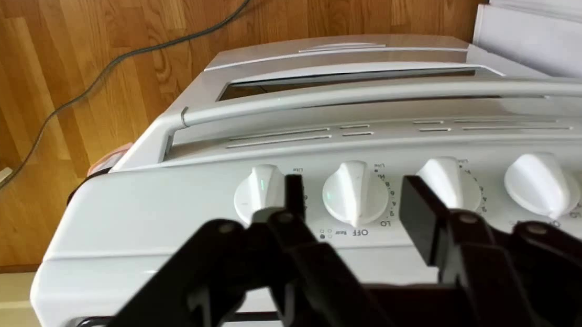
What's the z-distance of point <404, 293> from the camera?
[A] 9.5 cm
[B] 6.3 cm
A
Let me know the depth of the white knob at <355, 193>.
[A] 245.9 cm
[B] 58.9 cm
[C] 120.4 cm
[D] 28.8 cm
D
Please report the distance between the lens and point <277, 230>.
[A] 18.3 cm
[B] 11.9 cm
B
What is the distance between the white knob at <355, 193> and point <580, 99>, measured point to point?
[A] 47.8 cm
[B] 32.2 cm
B
